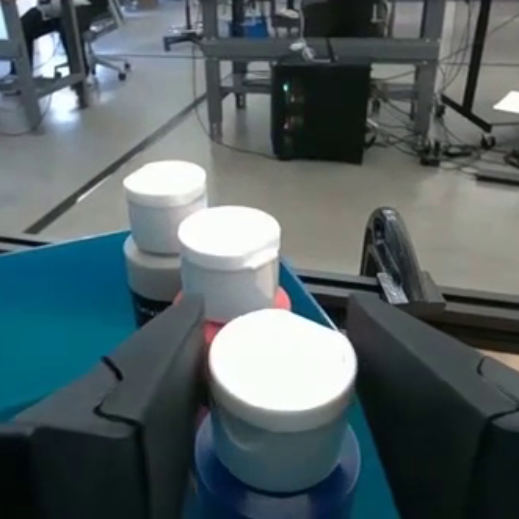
Operator: how far r the fingers from the white cap at (x=281, y=362)
Report lengths in inches.
Robot: roughly 0.9 in
